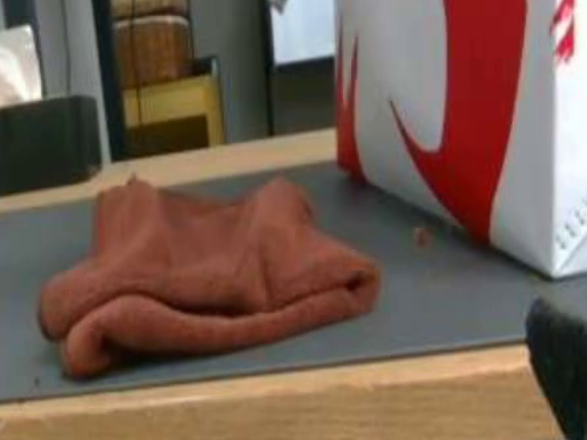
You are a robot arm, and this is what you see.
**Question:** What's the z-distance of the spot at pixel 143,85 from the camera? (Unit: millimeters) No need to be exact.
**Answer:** 2265 millimeters

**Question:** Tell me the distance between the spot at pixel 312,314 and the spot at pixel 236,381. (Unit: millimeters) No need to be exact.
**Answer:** 40 millimeters

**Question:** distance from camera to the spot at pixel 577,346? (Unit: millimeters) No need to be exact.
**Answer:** 114 millimeters

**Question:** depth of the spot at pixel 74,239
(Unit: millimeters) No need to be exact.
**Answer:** 457 millimeters

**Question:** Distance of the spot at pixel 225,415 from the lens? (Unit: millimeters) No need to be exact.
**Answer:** 214 millimeters

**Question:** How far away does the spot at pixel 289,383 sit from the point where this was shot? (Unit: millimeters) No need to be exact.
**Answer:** 217 millimeters

